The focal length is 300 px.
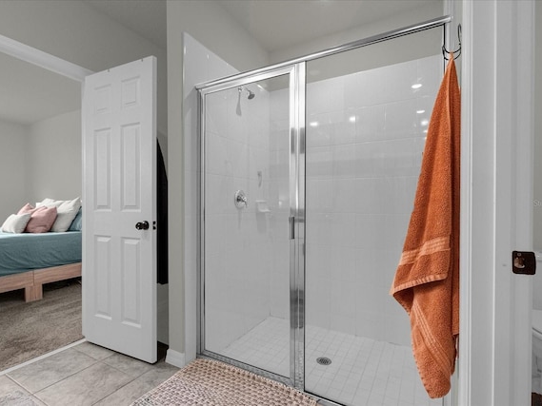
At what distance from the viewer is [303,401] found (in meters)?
1.56

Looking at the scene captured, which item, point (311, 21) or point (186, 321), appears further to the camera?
point (311, 21)

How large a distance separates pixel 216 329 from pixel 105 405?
76cm

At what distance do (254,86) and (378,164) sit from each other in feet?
3.50

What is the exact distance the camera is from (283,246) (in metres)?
2.10

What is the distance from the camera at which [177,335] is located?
196 cm

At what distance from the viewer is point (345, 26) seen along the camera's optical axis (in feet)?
8.12

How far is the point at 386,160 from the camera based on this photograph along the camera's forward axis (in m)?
2.21

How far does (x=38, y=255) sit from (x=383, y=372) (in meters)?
3.73

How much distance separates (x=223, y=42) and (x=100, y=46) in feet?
3.29

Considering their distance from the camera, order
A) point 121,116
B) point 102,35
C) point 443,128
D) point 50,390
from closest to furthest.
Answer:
point 443,128 < point 50,390 < point 121,116 < point 102,35

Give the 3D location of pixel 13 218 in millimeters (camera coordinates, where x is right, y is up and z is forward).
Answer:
(-3423, -203, 3902)

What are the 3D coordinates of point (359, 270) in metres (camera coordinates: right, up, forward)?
(0.69, -0.53, 2.35)

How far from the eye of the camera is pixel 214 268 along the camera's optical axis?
2.10 meters

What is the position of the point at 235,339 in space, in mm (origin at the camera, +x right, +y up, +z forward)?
(-261, -1009, 2194)

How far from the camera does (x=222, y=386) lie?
1681 mm

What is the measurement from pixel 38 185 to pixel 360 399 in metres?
6.71

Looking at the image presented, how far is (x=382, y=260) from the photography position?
2.26 m

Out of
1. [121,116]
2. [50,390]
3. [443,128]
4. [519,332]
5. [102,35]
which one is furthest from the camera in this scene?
[102,35]

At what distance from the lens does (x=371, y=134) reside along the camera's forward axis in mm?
2257

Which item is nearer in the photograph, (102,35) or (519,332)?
(519,332)

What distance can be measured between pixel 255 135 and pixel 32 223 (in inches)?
136

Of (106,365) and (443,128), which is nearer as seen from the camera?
(443,128)
